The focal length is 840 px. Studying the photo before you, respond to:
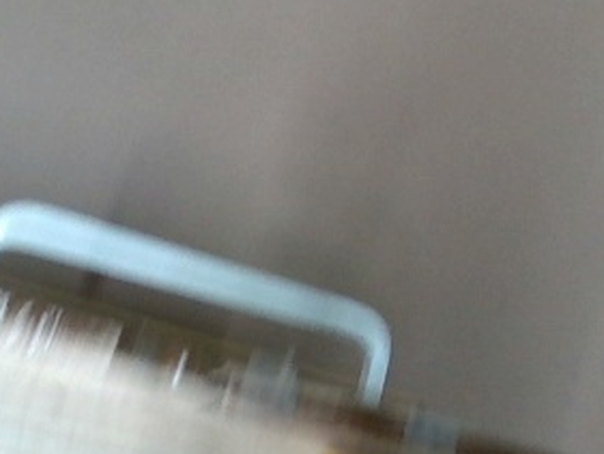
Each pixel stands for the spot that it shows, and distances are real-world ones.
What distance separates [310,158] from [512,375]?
17.8 cm

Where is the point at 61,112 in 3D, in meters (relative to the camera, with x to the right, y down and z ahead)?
(-0.133, -0.062, 0.461)

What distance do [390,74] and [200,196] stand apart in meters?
0.133

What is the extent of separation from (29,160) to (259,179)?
0.127 metres

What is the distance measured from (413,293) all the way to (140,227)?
0.536ft

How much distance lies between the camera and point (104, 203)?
463mm

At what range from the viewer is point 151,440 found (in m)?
0.385

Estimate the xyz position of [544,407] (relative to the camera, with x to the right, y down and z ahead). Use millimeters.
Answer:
(148, 110, 503)

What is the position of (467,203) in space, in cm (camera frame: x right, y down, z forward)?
(9.9, -1.4, 50.3)

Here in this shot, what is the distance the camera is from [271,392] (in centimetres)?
32.3

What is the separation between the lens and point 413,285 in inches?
19.43

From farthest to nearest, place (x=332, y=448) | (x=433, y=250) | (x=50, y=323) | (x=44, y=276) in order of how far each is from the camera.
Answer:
1. (x=433, y=250)
2. (x=44, y=276)
3. (x=332, y=448)
4. (x=50, y=323)

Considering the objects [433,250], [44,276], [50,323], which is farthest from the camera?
[433,250]

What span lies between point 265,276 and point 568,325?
19.0 cm

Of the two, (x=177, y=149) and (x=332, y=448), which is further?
(x=177, y=149)

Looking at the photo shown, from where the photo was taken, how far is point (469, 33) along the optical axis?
50.9 centimetres

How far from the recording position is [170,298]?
0.466 meters

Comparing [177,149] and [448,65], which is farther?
[448,65]

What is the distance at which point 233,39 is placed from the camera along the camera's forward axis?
1.580 ft

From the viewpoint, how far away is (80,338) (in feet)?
1.051

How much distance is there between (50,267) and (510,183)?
27.4cm

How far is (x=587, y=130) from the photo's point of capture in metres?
0.520

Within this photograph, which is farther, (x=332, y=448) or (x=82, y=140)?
(x=82, y=140)
